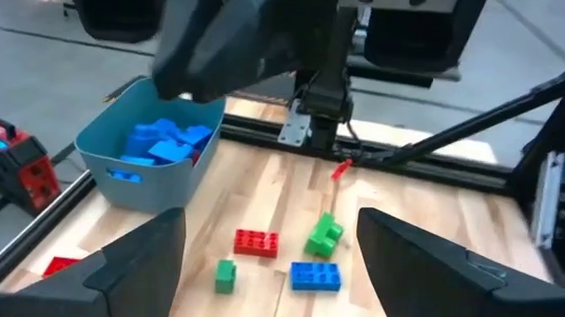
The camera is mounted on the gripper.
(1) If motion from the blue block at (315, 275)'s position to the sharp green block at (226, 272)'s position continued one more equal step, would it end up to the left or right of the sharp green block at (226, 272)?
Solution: left
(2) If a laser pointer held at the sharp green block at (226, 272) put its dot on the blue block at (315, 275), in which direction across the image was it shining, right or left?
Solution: right
